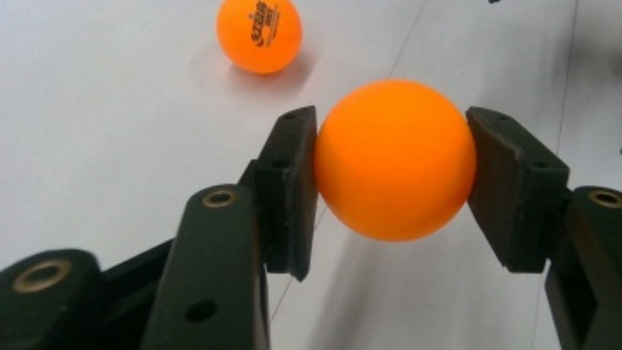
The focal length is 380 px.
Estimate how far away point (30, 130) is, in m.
0.164
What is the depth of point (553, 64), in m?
0.220
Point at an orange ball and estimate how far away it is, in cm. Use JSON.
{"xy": [394, 151], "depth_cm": 7.1}
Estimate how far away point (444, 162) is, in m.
0.073
